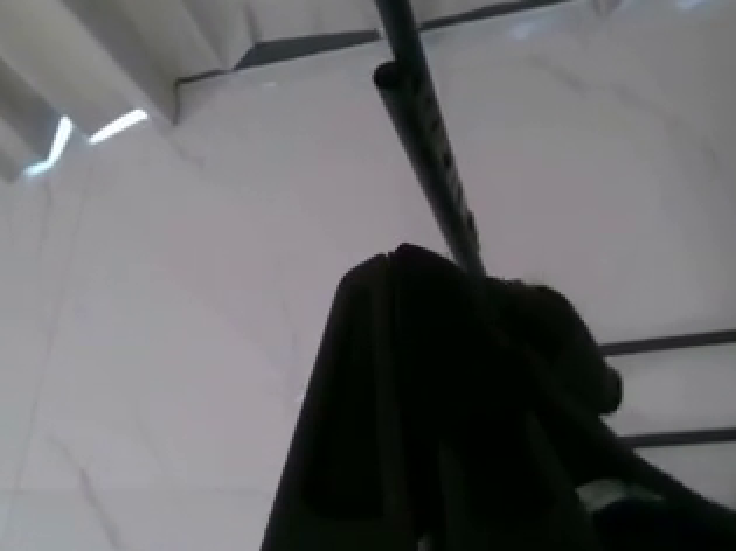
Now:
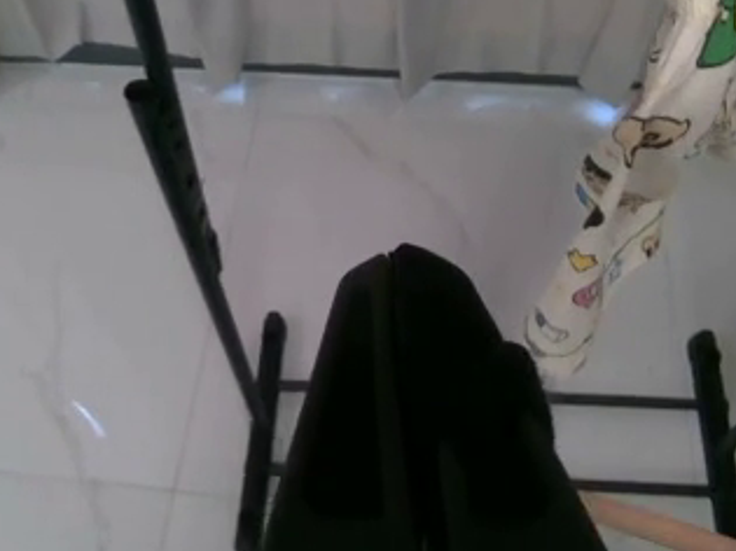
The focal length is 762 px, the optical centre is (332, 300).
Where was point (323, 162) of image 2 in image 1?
[529, 107]
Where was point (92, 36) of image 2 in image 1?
[262, 36]
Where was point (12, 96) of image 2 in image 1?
[200, 116]
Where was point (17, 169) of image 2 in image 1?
[220, 184]
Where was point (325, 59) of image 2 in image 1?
out of view
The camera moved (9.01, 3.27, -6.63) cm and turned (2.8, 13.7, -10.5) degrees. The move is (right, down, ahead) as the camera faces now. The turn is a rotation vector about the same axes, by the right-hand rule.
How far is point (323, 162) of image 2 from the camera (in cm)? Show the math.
Match in image 1: (529, 107)
Lens distortion: small
Corrected for the turn = (529, 107) rotated by (-2.8, -13.7, 10.5) degrees = (369, 173)
Parallax in x = 369 - 323 = 46 px
Pixels from centre = 369 - 332 = 37 px
Depth = (focal length × move right - pixels from centre × move ahead) / parallax = (762 × 9.01 - 37 × (-6.63)) / 46 = (6865.62 - (-245.31)) / 46 = 7110.93 / 46 = 154.6 cm
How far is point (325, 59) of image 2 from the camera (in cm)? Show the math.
Match in image 1: out of view, so can't triangulate
Depth ≈ 160.8 cm
